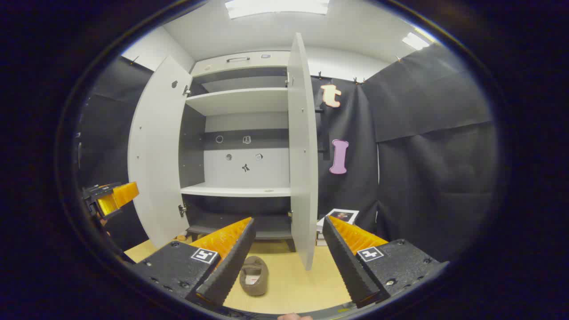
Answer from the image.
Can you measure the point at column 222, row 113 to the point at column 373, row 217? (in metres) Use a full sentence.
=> Between the point at column 222, row 113 and the point at column 373, row 217, the distance is 1.528 m.
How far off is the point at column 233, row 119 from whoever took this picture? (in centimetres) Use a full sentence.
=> From the viewpoint of this photo, the point at column 233, row 119 is 75.7 cm away.
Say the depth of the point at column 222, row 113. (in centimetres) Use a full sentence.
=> From the lens, the point at column 222, row 113 is about 73.1 cm away.
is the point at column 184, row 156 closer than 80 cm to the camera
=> Yes.
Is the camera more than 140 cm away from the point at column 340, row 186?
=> No.
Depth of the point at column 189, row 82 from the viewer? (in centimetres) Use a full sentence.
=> Looking through the camera, the point at column 189, row 82 is about 45.5 cm away.
